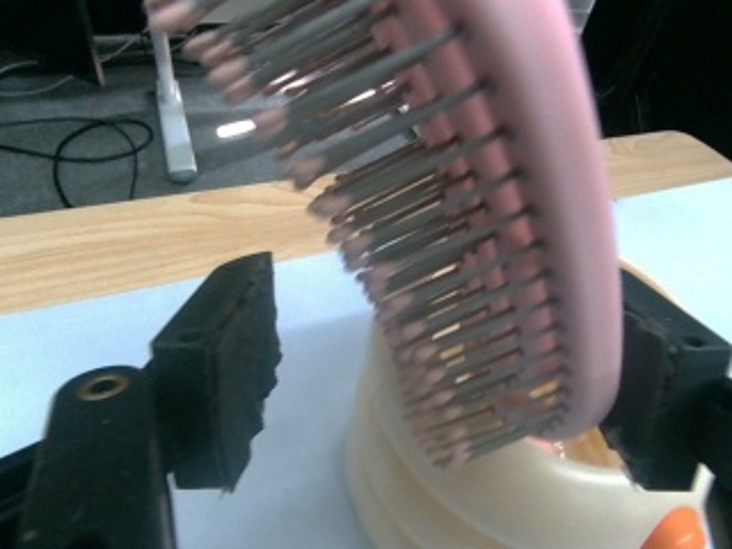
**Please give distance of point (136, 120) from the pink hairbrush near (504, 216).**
64.0 inches

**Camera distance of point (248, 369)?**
3.3 inches

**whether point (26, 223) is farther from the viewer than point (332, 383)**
Yes

